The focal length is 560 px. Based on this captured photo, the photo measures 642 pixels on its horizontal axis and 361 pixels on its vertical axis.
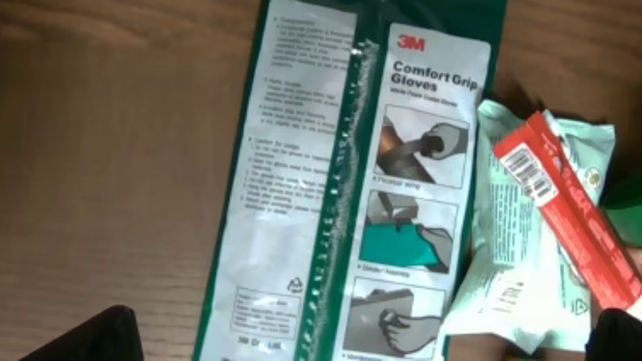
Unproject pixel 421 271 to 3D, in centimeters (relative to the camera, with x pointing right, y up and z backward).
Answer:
(5.5, -4.9, -30.1)

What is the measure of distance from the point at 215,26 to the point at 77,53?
77 mm

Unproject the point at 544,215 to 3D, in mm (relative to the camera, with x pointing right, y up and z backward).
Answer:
(117, -18, -283)

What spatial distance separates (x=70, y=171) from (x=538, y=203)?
9.91 inches

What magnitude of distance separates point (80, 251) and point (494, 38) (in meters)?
0.259

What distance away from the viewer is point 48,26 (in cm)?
31.2

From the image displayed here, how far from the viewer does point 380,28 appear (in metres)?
0.304

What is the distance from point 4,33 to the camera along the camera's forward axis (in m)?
0.312

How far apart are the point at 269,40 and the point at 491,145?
13.4cm

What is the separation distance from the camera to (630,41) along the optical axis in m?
0.319

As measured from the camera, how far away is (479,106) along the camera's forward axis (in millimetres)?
306

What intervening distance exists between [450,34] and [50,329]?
271 mm

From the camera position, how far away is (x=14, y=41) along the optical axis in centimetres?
31.2

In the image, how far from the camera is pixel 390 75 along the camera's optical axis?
30.3cm

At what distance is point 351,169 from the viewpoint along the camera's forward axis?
0.987 feet

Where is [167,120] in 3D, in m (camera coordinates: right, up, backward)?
(-0.084, 0.034, -0.313)

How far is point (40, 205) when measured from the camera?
311 mm

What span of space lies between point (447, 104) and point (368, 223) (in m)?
0.080
